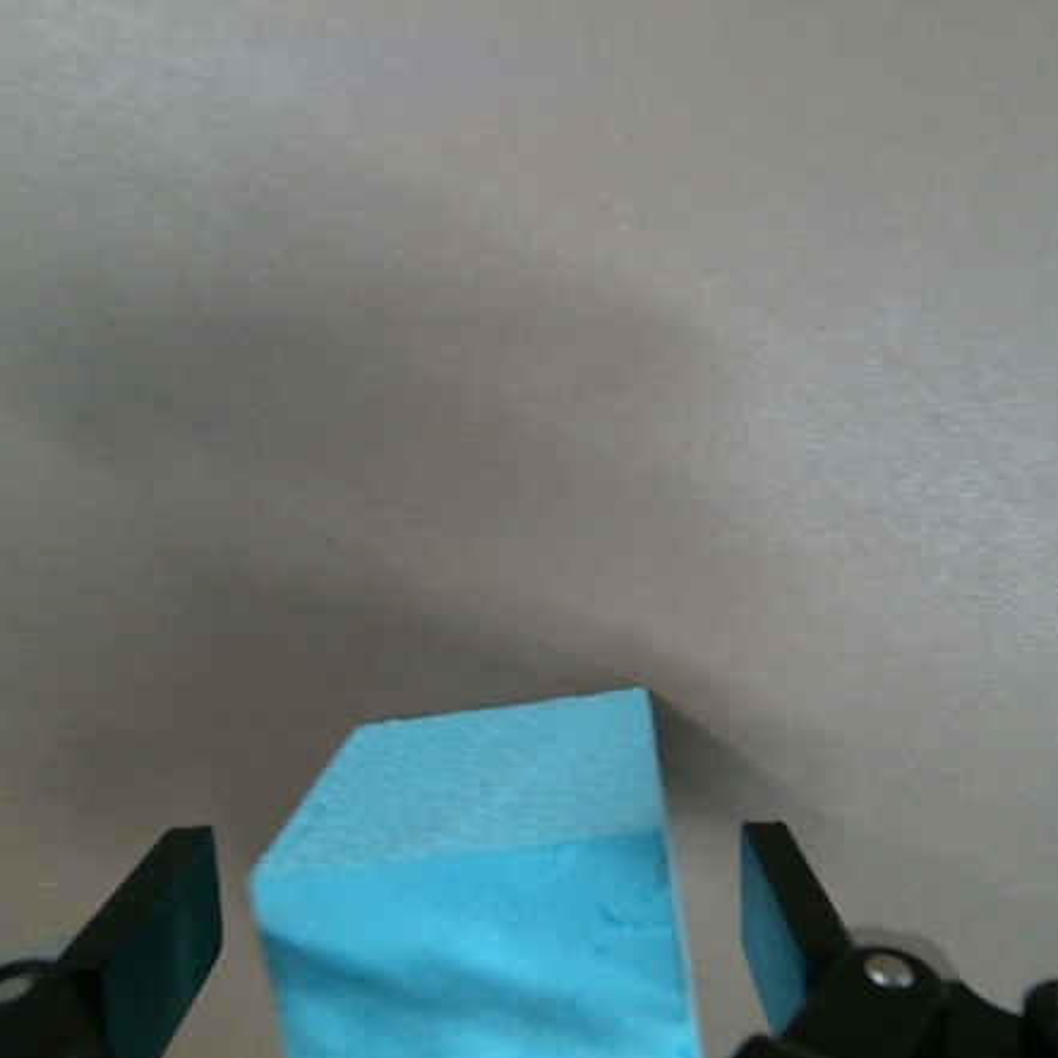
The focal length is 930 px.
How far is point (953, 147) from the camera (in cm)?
15.8
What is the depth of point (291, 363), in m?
0.172
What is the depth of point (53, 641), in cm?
18.4
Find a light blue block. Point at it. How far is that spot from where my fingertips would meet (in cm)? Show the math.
Where the fingertips would meet: pixel (482, 840), depth ≈ 16.4 cm
Light blue block: pixel (466, 893), depth ≈ 12.5 cm
Ahead = object depth − fingertip depth = 12.5 − 16.4 = -3.9 cm
Right of the fingertips ≈ 0.0 cm
Down from the fingertips ≈ -0.7 cm
Straight-line distance = √(ahead² + right² + down²) = √((-3.9)² + 0.0² + (-0.7)²) = 4.0 cm
